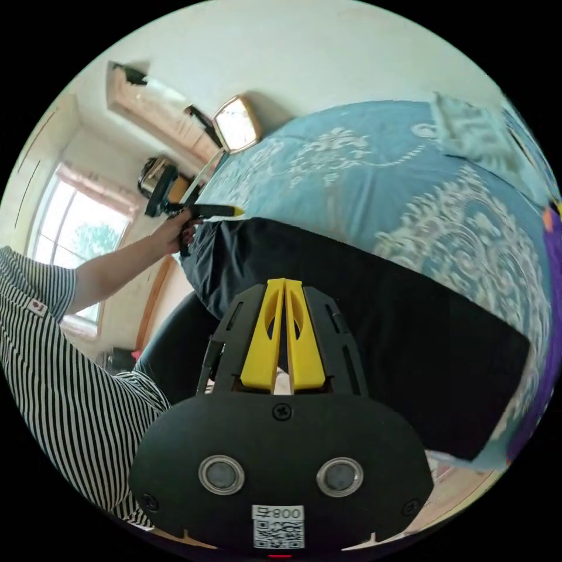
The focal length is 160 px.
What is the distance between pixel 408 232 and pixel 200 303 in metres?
0.598

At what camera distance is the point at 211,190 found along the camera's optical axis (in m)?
0.999

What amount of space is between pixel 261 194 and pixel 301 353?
0.630 m

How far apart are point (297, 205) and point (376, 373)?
1.406ft

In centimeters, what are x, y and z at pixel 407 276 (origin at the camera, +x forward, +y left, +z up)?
(21.5, -19.5, 1.6)

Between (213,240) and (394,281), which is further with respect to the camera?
(213,240)

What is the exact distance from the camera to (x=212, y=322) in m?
0.494

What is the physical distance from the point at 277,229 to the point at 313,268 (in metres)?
0.169

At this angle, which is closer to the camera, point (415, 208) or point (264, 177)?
point (415, 208)

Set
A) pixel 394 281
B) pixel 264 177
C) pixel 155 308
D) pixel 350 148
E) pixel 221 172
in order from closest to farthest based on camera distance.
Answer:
pixel 394 281 < pixel 350 148 < pixel 264 177 < pixel 221 172 < pixel 155 308

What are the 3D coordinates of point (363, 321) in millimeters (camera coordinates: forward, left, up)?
(236, -124, -54)

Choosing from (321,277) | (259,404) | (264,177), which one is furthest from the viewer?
(264,177)

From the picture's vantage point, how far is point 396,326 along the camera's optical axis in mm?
205

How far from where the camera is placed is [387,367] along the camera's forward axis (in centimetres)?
19.3

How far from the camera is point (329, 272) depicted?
0.296 m

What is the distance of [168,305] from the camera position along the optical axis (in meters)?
2.439

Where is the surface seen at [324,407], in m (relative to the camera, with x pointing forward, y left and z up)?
(0.045, -0.014, -0.040)

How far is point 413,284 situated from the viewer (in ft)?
0.676

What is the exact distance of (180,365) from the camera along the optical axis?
1.274 ft

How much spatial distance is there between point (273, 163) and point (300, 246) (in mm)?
549

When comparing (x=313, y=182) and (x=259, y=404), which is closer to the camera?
(x=259, y=404)

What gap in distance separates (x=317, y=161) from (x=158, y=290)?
386.3cm

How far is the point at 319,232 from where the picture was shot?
1.157 ft
